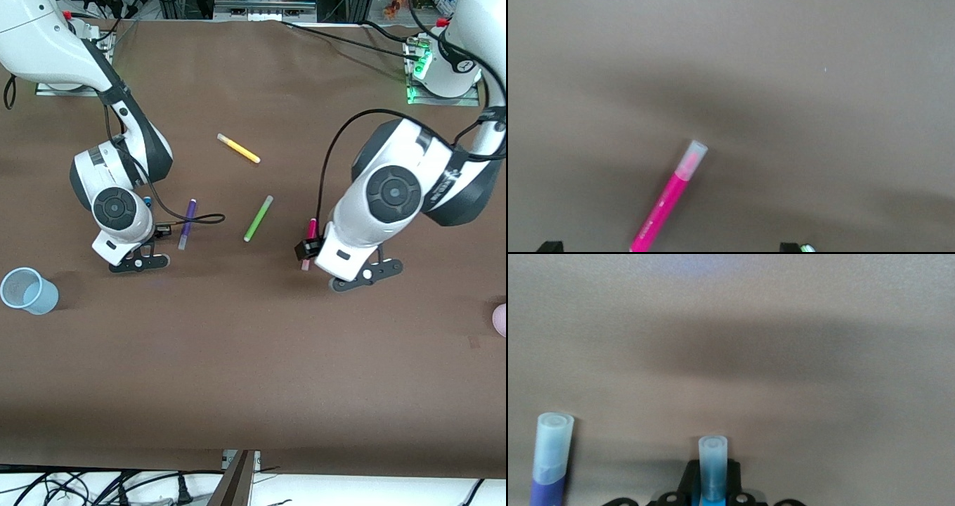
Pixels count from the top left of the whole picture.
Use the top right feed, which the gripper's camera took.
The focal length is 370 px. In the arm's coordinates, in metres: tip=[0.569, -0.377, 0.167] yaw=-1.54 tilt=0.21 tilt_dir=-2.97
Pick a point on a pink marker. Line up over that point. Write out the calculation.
Pink marker: at (666, 200)
Spot straight below the gripper: (677, 125)
Offset right in the image ≈ -0.012 m
Offset up in the image ≈ -0.068 m
Image right, in the arm's axes = (cos(yaw), sin(yaw)) = (cos(-1.54), sin(-1.54)) = (0.031, -1.000)
Image up, in the arm's axes = (-sin(yaw), cos(yaw)) = (1.000, 0.031)
Move = offset right × image right + offset up × image up = -0.012 × (0.031, -1.000) + (-0.068) × (1.000, 0.031) = (-0.068, 0.010) m
Target = tip + move = (0.569, -0.377) + (-0.068, 0.010) = (0.501, -0.367) m
Length of the move = √((-0.068)² + 0.010²) = 0.069 m
Lined up before moving (within 0.02 m)? 0.069 ≥ 0.02, so no
